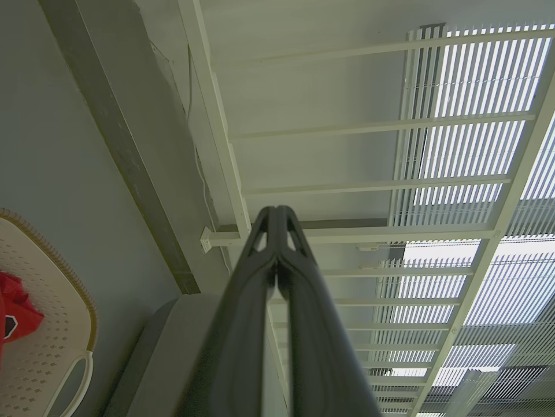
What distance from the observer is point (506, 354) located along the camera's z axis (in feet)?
5.217

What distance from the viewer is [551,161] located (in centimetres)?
100.4

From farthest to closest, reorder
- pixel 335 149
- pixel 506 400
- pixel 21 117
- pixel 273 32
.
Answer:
1. pixel 506 400
2. pixel 335 149
3. pixel 273 32
4. pixel 21 117

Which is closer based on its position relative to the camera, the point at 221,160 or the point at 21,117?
the point at 21,117

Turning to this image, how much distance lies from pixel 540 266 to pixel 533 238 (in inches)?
6.81

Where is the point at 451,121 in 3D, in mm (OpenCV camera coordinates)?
(450, -224, 728)

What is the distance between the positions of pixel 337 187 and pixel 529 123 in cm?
52.2

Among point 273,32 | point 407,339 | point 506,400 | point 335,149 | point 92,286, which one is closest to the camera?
point 92,286

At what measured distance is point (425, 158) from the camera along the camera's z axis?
0.932 meters

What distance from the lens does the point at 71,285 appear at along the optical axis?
1.327 ft

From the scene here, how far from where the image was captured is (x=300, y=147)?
1.044m

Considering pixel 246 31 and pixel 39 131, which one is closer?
pixel 39 131

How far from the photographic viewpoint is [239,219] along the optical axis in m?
0.941

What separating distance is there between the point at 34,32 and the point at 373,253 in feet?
3.867

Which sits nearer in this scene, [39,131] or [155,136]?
[39,131]

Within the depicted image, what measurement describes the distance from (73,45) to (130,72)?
135mm

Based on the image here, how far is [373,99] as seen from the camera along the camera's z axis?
0.924 meters

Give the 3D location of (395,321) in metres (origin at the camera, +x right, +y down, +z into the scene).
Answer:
(0.543, 0.521, 1.319)

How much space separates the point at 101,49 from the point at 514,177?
109.6cm

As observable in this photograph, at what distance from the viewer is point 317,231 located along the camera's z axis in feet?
3.307

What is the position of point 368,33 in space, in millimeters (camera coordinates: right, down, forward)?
(266, -511, 801)

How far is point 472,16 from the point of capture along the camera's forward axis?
29.73 inches

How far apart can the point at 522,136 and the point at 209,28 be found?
0.937m
